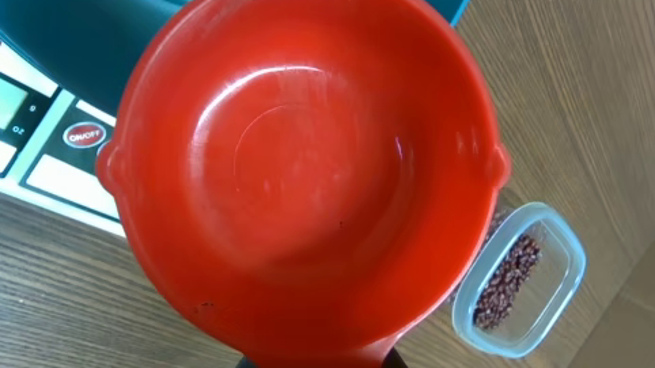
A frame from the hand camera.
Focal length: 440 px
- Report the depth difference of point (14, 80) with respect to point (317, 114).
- 2.6 inches
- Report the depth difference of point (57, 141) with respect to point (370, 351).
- 4.0 inches
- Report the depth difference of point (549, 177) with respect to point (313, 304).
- 14.3 inches
